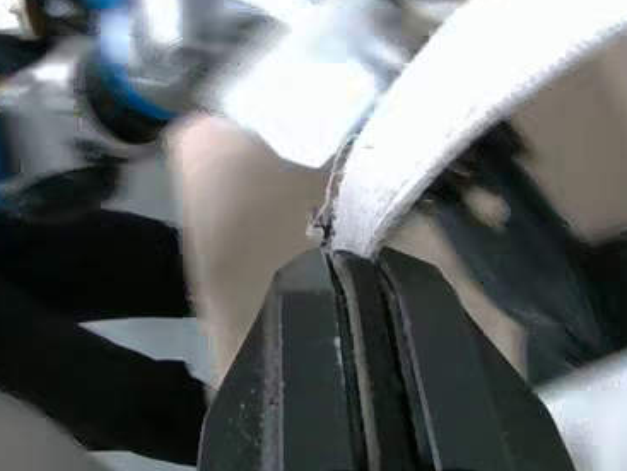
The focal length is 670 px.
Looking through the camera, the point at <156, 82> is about 0.267 m away.
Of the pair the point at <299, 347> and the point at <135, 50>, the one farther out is the point at <135, 50>.
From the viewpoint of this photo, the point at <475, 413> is 0.062 m away.
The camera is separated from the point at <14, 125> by 0.316 m.
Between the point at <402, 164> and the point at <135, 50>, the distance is 0.208 m.
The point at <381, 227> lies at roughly 0.087 m from the camera.
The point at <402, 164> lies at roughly 0.084 m from the camera.
